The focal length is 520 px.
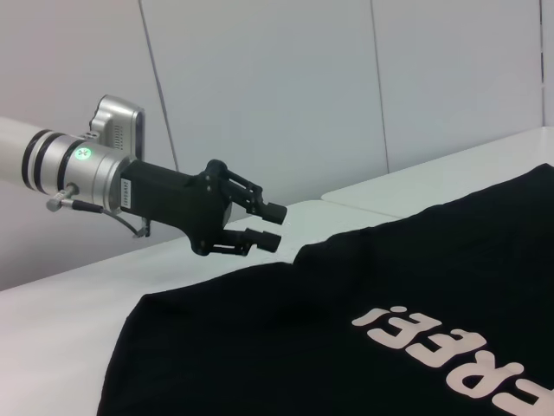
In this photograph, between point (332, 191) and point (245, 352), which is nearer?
point (245, 352)

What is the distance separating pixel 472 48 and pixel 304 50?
35.9 centimetres

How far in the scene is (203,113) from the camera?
83.4 cm

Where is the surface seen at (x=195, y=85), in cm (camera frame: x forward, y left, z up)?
(82.1, 13.6, 19.4)

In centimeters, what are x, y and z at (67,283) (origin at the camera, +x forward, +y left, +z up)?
(66.5, 27.1, -9.3)

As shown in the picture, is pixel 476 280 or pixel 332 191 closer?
pixel 476 280

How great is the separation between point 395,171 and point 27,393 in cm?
74.6

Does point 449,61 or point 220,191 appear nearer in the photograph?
point 220,191

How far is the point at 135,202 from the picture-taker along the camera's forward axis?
0.505m

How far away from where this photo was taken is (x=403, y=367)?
0.368 meters

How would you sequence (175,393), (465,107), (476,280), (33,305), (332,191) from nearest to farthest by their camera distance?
(175,393)
(476,280)
(33,305)
(332,191)
(465,107)

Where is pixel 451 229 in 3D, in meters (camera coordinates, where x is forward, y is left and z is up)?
(0.622, -0.200, -0.023)

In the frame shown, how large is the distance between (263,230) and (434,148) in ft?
1.489

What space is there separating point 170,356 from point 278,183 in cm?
50.8

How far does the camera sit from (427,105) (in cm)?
100.3

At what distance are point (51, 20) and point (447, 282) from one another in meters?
0.621

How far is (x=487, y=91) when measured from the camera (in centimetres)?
105.4

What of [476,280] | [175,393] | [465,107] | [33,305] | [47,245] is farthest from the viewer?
[465,107]

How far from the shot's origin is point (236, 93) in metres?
0.849

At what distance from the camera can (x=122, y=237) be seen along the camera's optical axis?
0.812 metres

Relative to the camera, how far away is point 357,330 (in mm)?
429

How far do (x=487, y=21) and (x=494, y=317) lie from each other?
0.789m

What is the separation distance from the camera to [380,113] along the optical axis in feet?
3.165
